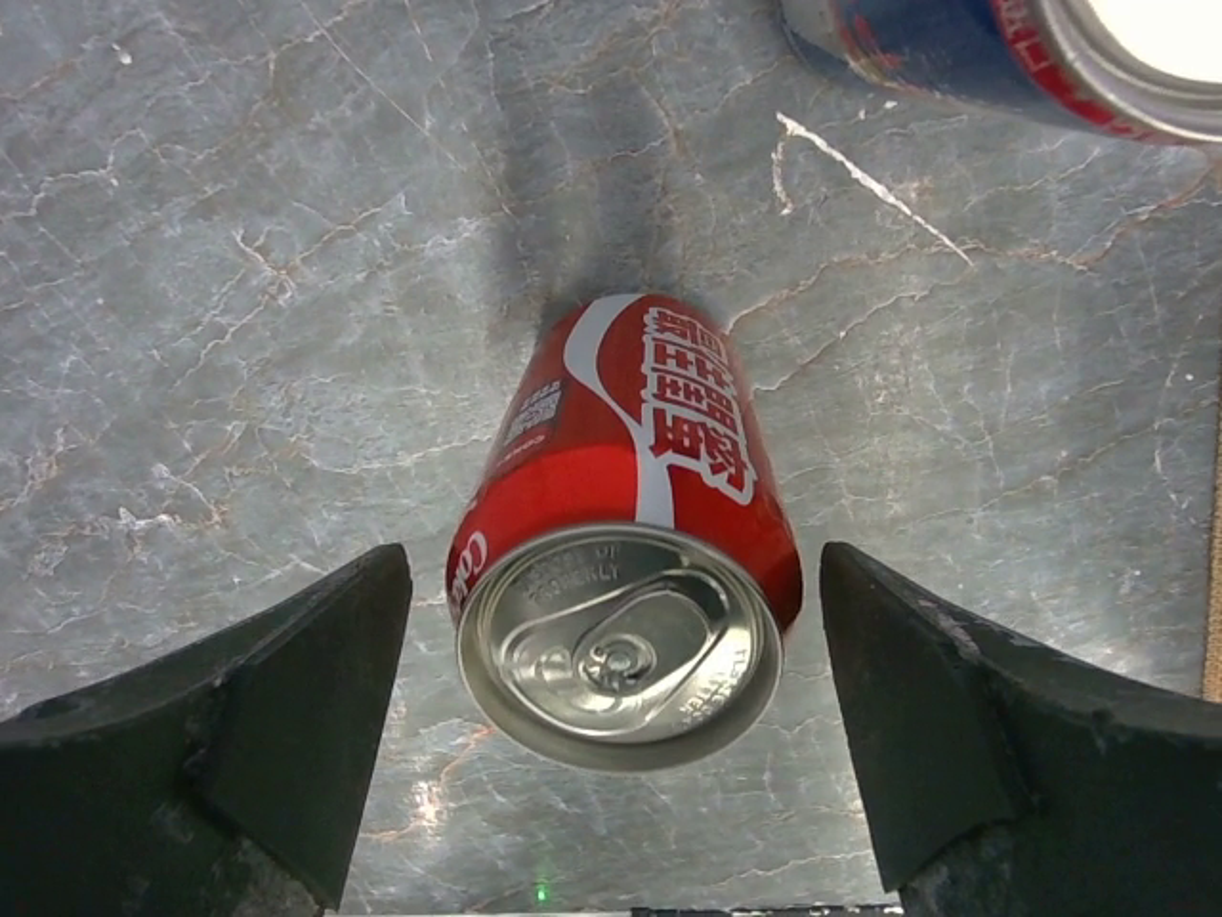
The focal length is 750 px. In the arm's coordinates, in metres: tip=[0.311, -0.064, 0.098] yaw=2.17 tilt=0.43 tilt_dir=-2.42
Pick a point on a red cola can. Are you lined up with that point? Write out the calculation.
Red cola can: pixel (631, 480)
Spot straight below the gripper: (610, 553)
Gap right in the image ≈ 0.005 m
Gap up in the image ≈ 0.028 m
Image right, in the arm's axes = (cos(yaw), sin(yaw)) = (cos(2.17), sin(2.17)) = (-0.564, 0.826)
Image up, in the arm's axes = (-sin(yaw), cos(yaw)) = (-0.826, -0.564)
Move = gap right · image right + gap up · image up = 0.005 · (-0.564, 0.826) + 0.028 · (-0.826, -0.564) = (-0.026, -0.012) m
Target = tip + move = (0.311, -0.064) + (-0.026, -0.012) = (0.285, -0.076) m
Distance to move = √((-0.026)² + (-0.012)²) = 0.029 m
Lined up (within 0.02 m)? 0.029 ≥ 0.02, so no
